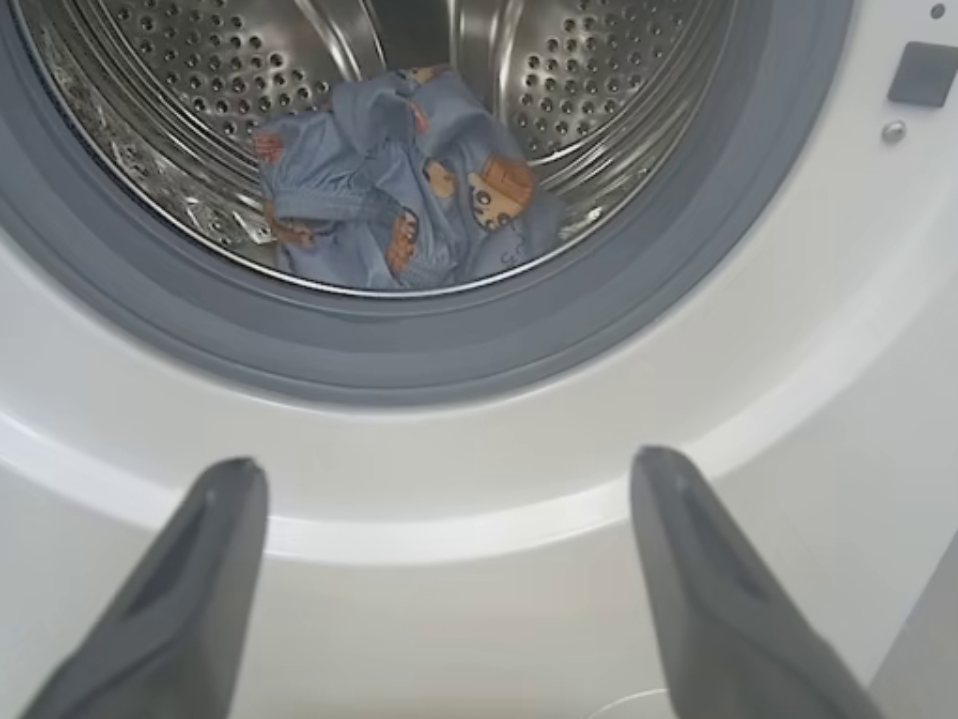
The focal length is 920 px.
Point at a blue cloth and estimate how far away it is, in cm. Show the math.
Position in the image: (412, 207)
Endpoints: (269, 212), (521, 156)
Span in pixels = √((521 - 269)² + (212 - 156)²) = 258 px
Real span ≈ 13.9 cm
Depth = focal length · real span / span in pixels = 920 · 13.9 / 258 = 49.6 cm
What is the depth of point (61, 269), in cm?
34.6
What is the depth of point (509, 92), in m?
0.608
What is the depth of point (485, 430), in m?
0.396
